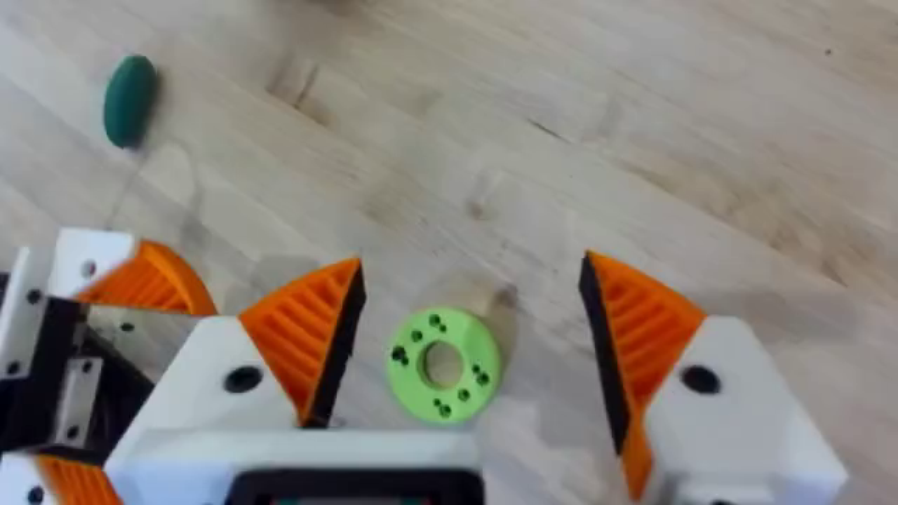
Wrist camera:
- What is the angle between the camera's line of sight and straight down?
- about 16 deg
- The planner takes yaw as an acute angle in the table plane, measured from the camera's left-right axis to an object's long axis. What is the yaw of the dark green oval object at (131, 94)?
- about 79 deg
